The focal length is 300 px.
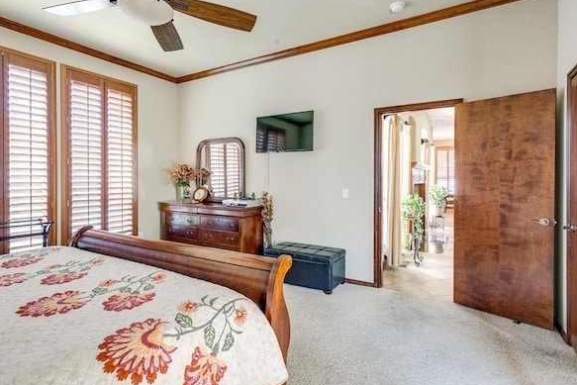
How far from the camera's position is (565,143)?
2.45m

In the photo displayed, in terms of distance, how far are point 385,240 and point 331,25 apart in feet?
9.55

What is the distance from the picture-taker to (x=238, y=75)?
4.51 metres

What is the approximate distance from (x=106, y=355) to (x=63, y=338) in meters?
0.19

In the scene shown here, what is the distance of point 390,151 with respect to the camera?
4456 mm

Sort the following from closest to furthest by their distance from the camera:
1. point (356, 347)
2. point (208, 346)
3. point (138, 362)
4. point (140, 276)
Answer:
point (138, 362)
point (208, 346)
point (140, 276)
point (356, 347)

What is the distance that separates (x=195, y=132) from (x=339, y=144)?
8.29 ft

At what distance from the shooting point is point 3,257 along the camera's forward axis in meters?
2.00

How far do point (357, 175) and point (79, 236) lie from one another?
9.26ft

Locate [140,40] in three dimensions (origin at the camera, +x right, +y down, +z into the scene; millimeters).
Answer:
(-1806, -1855, 3674)

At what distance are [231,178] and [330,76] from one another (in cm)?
204

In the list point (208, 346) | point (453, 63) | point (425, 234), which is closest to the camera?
point (208, 346)

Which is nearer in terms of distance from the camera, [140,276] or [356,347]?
[140,276]

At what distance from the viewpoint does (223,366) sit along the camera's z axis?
113cm

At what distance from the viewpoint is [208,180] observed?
486 cm

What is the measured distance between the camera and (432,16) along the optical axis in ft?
10.3

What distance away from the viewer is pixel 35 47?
343 cm

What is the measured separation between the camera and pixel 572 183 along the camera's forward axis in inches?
89.4

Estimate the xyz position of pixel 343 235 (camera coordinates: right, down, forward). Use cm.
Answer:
(68, 52, 375)

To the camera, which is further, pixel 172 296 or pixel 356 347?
pixel 356 347

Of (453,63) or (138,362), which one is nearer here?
(138,362)

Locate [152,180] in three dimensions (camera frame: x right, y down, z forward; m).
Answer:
(-2.13, -0.19, 4.76)

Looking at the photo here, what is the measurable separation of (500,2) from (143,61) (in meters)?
4.36
